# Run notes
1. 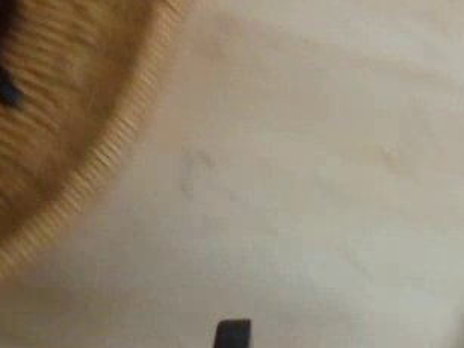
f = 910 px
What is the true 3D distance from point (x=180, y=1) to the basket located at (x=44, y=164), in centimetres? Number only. 10.1
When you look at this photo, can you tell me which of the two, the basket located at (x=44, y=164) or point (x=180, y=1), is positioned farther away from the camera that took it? basket located at (x=44, y=164)
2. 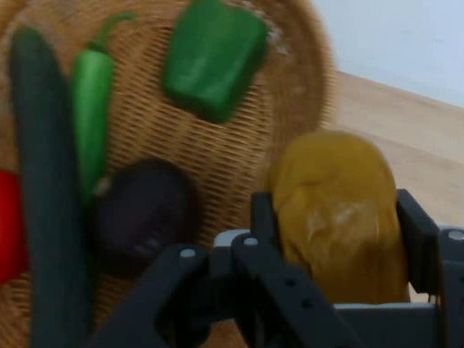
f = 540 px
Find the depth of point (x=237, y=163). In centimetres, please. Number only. 41.5
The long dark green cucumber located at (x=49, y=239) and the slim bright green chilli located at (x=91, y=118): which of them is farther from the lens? slim bright green chilli
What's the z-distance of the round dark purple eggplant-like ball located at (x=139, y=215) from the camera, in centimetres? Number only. 33.9
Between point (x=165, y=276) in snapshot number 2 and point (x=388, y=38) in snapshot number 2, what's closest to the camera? point (x=165, y=276) in snapshot number 2
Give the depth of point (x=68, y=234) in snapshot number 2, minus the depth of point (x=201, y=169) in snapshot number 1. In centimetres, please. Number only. -6.1
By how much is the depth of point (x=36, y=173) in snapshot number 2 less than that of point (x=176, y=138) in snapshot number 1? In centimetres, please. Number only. 5.4
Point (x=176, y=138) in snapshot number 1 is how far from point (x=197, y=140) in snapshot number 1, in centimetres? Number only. 0.9
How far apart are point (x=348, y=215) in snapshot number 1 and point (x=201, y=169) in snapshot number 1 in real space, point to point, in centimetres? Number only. 6.7
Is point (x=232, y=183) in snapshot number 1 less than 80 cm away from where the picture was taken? yes
